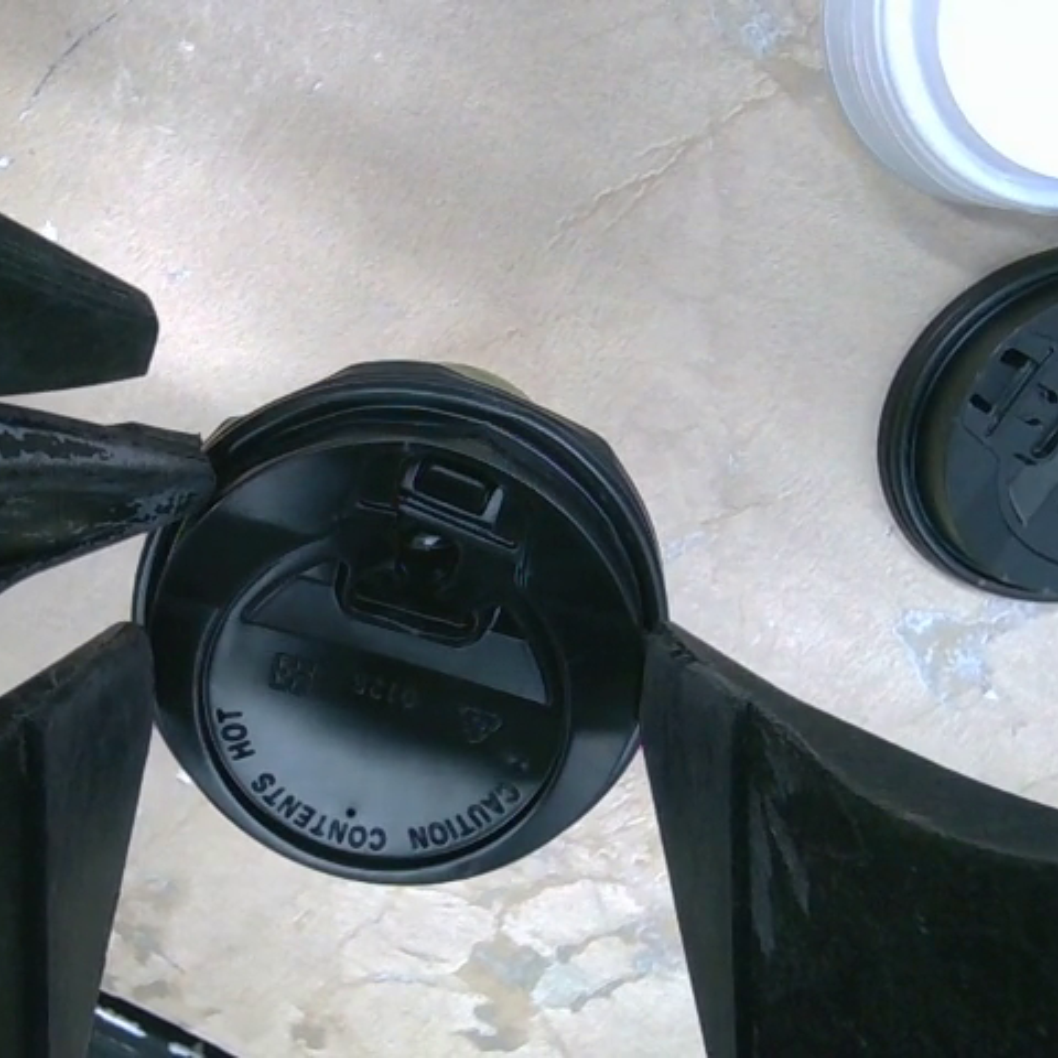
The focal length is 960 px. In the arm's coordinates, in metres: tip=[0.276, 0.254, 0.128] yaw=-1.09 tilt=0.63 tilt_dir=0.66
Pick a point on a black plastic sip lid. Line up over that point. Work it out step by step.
Black plastic sip lid: pixel (397, 607)
Going straight down, the gripper lands at: (395, 642)
Offset right in the picture: about 0.001 m
Offset up in the picture: about 0.006 m
Picture right, in the arm's axes = (cos(yaw), sin(yaw)) = (cos(-1.09), sin(-1.09)) = (0.462, -0.887)
Picture up, in the arm's axes = (-sin(yaw), cos(yaw)) = (0.887, 0.462)
Move = offset right * picture right + offset up * picture up = 0.001 * (0.462, -0.887) + 0.006 * (0.887, 0.462) = (0.006, 0.002) m
Target = tip + move = (0.276, 0.254) + (0.006, 0.002) = (0.282, 0.256) m
Distance to move = sqrt(0.006^2 + 0.002^2) = 0.006 m
Already lined up (within 0.02 m)? 0.006 < 0.02, so yes
